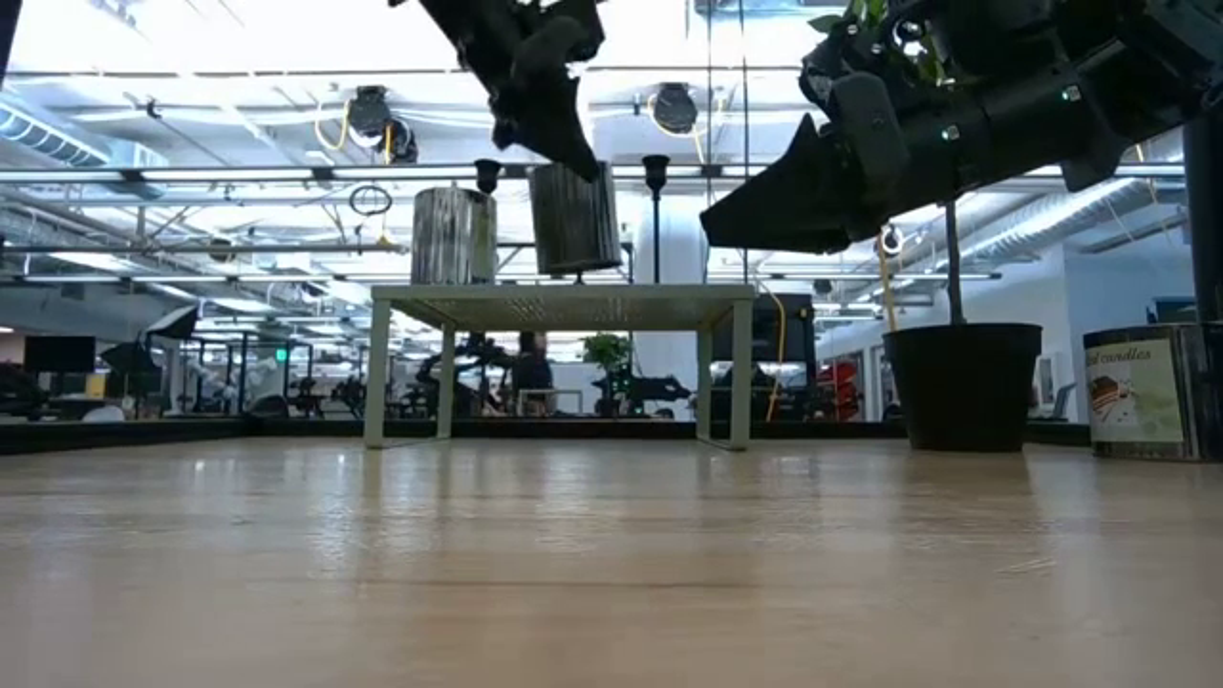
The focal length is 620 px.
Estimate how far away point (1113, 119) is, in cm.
34.0
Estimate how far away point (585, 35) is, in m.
0.431
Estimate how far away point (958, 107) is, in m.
0.330
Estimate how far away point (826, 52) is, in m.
0.352
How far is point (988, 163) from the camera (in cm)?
33.3
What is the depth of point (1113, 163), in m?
0.321
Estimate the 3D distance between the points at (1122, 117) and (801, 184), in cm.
17.6
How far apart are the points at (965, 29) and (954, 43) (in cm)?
0.8
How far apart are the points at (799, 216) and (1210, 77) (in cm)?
21.5
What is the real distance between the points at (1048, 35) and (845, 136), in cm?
15.6
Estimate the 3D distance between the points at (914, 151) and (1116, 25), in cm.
11.3
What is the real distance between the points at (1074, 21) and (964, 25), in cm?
5.8
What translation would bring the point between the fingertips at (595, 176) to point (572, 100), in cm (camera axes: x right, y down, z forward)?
-1.8, -5.3, -3.1
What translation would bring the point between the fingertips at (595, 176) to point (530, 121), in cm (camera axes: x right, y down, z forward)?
-5.0, -3.2, -4.2
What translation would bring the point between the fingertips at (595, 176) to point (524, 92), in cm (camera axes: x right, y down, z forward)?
-4.7, -3.5, -9.2
